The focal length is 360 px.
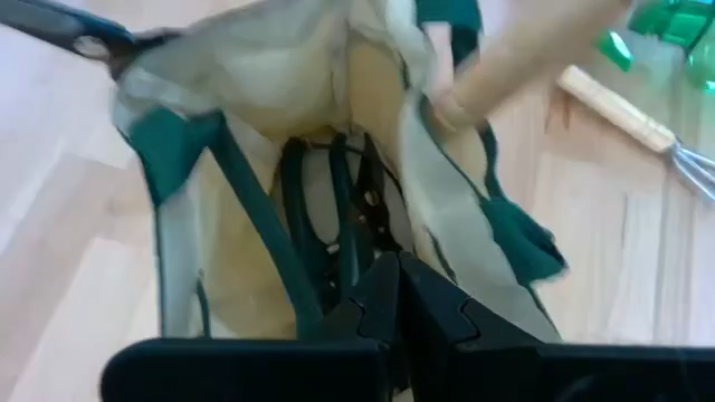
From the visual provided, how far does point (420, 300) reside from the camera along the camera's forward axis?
0.247ft

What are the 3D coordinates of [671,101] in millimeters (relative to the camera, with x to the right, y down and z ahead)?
(251, -84, 289)

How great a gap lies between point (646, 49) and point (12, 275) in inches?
19.69

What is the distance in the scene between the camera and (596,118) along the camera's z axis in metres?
0.28

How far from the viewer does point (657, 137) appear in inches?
10.42

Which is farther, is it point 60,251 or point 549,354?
point 60,251

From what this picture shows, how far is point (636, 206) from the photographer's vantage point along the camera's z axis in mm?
264

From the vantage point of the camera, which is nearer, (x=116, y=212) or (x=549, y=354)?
(x=549, y=354)

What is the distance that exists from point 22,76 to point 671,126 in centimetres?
49.8

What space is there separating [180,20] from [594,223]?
0.35 m

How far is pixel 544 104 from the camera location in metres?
0.28

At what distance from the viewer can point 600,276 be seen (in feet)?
0.82

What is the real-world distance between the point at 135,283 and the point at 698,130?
0.43 meters

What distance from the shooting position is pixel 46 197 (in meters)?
0.24

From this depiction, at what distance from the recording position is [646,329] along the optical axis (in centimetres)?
24.1

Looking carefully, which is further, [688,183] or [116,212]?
[688,183]

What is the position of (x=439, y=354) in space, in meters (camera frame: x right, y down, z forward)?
(0.014, 0.027, 0.065)
